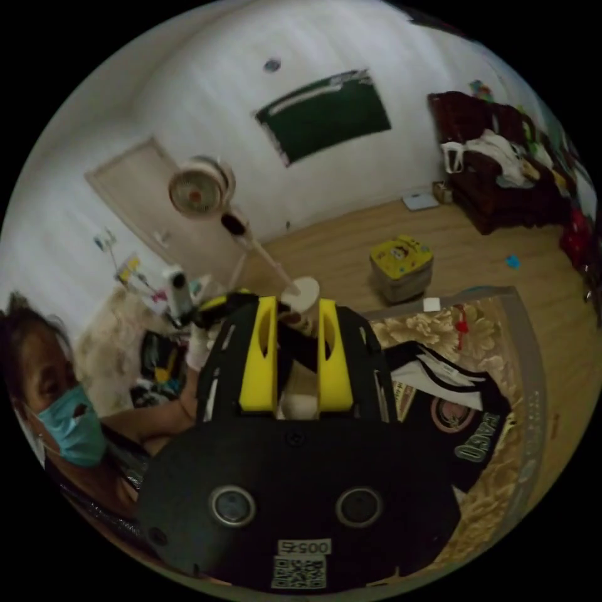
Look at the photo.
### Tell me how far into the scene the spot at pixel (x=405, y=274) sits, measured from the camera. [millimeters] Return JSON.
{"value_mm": 852}

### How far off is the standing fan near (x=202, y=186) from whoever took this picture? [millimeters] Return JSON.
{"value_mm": 679}

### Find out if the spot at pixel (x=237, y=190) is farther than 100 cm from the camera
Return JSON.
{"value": true}

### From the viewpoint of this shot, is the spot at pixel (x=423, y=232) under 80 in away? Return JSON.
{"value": true}

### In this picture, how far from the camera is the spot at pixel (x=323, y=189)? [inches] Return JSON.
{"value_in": 72.5}

